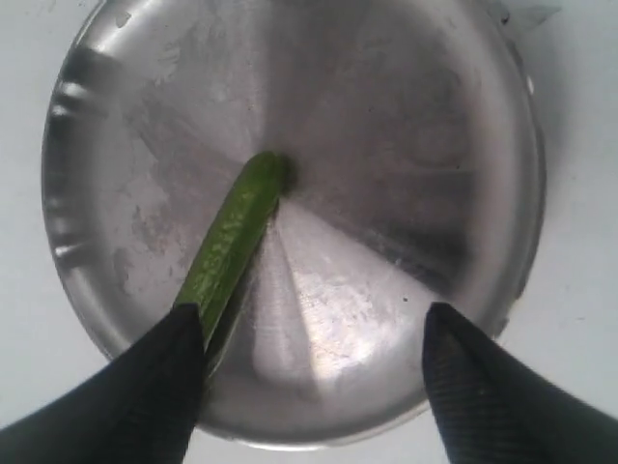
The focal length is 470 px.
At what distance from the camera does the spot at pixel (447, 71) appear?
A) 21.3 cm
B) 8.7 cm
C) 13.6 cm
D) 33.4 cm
A)
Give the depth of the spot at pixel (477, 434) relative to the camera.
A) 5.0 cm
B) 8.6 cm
B)
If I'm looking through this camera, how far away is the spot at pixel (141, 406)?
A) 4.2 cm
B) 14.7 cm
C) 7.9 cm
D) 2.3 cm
C)
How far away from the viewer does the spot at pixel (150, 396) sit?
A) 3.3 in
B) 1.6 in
A)
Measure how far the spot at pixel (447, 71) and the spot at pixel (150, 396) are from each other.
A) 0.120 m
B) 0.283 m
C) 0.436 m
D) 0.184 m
D)
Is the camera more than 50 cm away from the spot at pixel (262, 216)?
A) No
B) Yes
A)
